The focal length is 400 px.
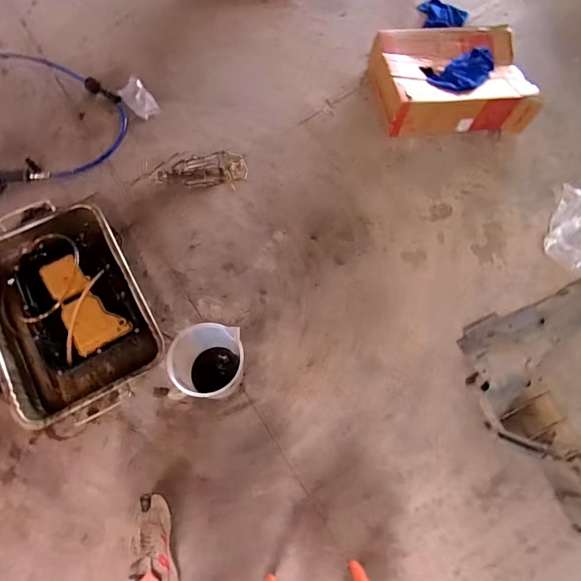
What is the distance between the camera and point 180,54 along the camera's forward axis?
173.8 cm

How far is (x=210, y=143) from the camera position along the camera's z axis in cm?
154.6

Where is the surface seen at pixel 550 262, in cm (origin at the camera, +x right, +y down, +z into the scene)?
(95.0, -10.3, 146.4)

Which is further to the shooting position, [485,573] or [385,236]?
[385,236]

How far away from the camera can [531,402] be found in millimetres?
1283

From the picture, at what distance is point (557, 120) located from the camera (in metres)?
1.686

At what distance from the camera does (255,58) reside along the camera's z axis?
5.804ft

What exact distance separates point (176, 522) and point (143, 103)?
1484mm

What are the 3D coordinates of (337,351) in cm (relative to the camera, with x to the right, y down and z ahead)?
(15.4, 19.8, 130.1)

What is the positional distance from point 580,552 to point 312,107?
1770 millimetres

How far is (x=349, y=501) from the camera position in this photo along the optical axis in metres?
1.161

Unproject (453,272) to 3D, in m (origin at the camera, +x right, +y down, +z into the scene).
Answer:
(0.592, -0.067, 1.454)

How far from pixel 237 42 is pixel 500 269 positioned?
1479 mm

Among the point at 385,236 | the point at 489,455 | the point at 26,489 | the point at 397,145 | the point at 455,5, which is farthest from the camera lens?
the point at 455,5

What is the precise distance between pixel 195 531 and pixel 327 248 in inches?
38.15

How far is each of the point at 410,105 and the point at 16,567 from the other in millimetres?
1901

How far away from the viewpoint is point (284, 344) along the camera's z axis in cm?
130.5

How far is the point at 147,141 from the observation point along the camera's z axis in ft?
5.005

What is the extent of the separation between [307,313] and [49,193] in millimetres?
967

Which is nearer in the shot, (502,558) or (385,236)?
(502,558)

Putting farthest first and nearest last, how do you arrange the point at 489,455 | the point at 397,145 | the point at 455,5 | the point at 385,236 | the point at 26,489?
1. the point at 455,5
2. the point at 397,145
3. the point at 385,236
4. the point at 489,455
5. the point at 26,489

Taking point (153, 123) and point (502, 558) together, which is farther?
point (153, 123)

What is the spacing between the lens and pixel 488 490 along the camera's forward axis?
3.932ft
